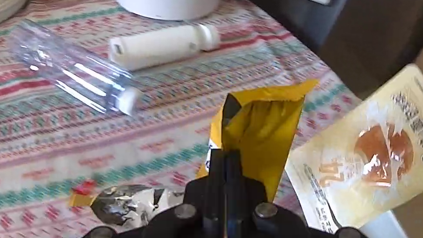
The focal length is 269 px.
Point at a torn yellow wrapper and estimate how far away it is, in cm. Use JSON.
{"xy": [262, 133], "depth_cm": 12.9}
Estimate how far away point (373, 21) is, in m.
0.59
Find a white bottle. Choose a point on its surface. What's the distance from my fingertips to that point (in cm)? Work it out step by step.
Where the fingertips would meet: at (224, 161), depth ~ 13.1 cm
White bottle: at (161, 45), depth ~ 35.2 cm
Forward = object depth - fingertip depth = 35.2 - 13.1 = 22.1 cm
Right of the fingertips ~ -8.5 cm
Down from the fingertips ~ -9.7 cm
Straight-line distance = sqrt(forward**2 + right**2 + down**2) = sqrt(22.1**2 + (-8.5)**2 + (-9.7)**2) = 25.6 cm
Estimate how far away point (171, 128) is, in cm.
31.2
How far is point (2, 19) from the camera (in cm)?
34.6
